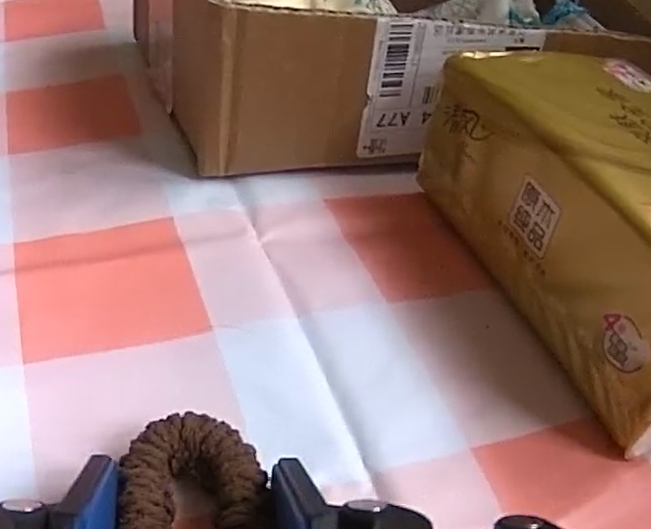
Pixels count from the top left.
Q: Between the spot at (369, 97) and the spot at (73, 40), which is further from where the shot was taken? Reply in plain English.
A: The spot at (73, 40) is further.
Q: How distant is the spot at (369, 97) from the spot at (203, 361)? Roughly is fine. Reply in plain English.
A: Roughly 12 cm in a straight line.
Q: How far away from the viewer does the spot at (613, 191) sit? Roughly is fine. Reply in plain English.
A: 18 cm from the camera.
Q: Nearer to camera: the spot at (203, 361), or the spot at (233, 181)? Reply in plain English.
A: I'd say the spot at (203, 361).
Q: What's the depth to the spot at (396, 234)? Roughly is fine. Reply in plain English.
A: Estimated at 25 cm.
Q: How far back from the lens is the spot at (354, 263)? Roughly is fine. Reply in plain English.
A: The spot at (354, 263) sits about 24 cm away.
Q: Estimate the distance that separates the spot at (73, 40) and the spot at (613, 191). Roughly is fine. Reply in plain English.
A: Just about 28 cm.
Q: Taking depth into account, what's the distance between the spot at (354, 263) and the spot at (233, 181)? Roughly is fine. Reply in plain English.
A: Approximately 6 cm.
